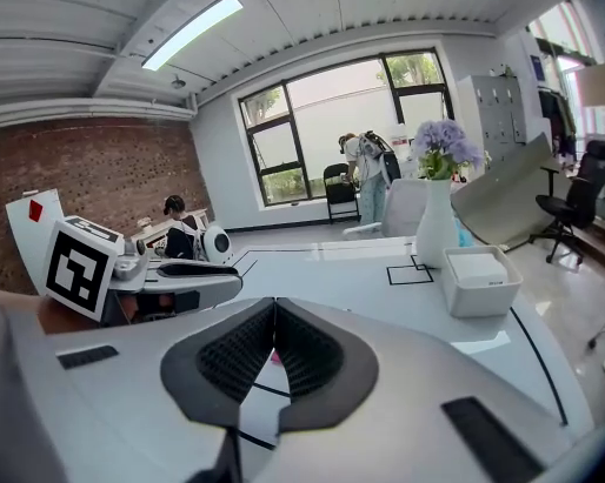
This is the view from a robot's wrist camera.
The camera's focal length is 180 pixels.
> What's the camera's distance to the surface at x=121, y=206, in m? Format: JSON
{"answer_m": 1.72}
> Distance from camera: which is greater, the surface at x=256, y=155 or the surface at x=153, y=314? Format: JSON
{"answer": "surface at x=256, y=155"}
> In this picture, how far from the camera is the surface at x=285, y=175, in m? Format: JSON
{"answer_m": 3.16}
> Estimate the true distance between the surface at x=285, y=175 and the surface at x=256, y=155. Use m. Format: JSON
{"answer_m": 0.70}
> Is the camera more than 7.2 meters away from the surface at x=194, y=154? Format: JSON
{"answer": false}
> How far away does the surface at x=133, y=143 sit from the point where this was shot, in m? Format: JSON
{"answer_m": 1.73}
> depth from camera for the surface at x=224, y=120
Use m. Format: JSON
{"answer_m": 2.59}
